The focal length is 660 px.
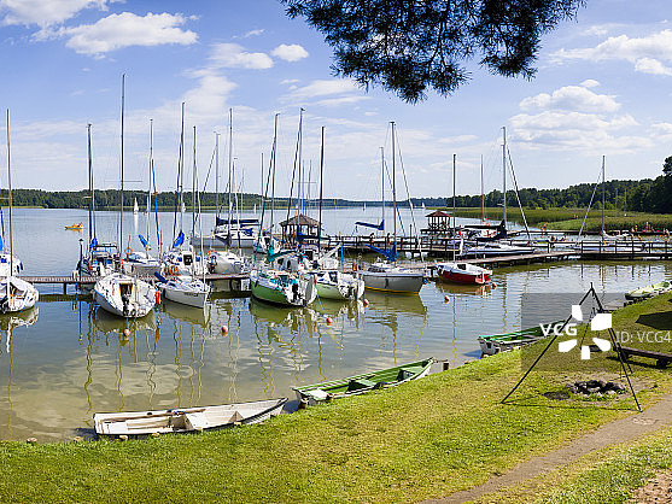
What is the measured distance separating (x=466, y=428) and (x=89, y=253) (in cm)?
4230

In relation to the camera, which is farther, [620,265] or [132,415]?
[620,265]

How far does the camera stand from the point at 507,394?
46.3 feet

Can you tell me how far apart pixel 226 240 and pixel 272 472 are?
65737 mm

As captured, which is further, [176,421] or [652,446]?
[176,421]

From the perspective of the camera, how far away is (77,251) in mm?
72885

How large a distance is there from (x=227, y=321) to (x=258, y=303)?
5072 mm

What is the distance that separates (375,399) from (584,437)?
501 cm

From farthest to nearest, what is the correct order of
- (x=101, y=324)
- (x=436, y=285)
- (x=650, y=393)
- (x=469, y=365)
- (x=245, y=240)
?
(x=245, y=240)
(x=436, y=285)
(x=101, y=324)
(x=469, y=365)
(x=650, y=393)

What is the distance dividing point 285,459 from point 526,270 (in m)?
44.4

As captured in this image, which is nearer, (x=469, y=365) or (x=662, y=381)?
(x=662, y=381)

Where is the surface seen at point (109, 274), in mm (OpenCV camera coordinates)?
(-13229, 1304, 38090)

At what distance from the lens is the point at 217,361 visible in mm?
23790

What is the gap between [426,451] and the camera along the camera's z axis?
11161 mm

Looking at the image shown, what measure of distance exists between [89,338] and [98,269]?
14.6m

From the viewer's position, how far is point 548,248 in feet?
201

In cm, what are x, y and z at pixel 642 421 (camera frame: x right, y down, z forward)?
(529, 293, 1168)

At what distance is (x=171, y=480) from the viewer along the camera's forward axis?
1017 cm

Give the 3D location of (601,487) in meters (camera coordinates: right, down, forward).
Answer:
(3.42, 3.04, 8.69)

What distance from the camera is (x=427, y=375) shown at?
1768cm

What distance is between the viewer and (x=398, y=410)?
13.8m

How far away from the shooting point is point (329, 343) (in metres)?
27.0

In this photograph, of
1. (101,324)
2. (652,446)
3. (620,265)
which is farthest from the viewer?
(620,265)
